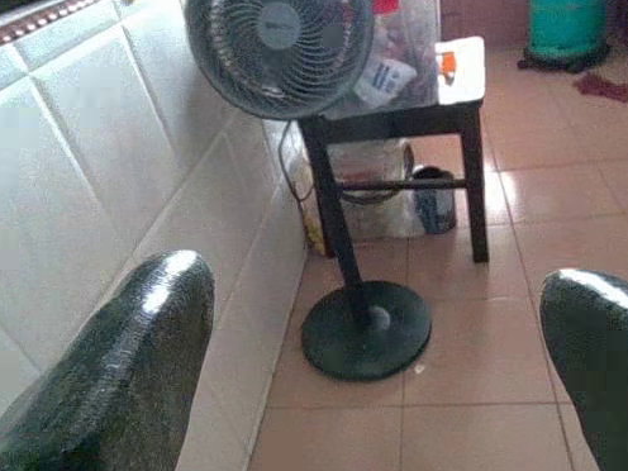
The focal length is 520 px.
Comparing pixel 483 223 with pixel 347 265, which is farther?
pixel 483 223

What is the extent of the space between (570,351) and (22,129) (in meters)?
0.56

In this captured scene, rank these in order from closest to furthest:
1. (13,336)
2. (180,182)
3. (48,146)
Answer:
1. (13,336)
2. (48,146)
3. (180,182)

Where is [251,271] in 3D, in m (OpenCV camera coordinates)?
(-0.120, 0.070, 1.010)

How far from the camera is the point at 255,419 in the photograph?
0.97 meters

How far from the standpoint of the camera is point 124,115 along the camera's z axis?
26.92 inches

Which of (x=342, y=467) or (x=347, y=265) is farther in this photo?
(x=347, y=265)

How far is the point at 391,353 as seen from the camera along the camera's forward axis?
40.29 inches

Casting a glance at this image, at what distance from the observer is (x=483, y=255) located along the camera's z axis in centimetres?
120.5

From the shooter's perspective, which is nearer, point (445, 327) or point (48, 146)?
point (48, 146)

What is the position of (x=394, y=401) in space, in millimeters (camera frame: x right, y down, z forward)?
(154, 317, 964)

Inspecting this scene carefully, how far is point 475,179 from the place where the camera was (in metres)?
1.08

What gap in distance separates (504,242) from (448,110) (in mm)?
432

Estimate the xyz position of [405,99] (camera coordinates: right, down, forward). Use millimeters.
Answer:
(181, -267, 1006)

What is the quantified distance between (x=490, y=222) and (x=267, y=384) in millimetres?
719

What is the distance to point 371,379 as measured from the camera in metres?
1.01

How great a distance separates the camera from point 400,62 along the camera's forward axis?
3.185 feet

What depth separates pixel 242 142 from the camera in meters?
1.02

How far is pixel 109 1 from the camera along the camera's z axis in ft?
2.23

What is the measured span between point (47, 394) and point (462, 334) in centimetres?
106.6

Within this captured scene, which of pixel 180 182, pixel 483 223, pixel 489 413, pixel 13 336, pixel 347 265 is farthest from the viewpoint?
pixel 483 223

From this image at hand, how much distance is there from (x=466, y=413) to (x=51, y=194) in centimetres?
75.1

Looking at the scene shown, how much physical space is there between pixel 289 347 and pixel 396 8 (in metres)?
0.72
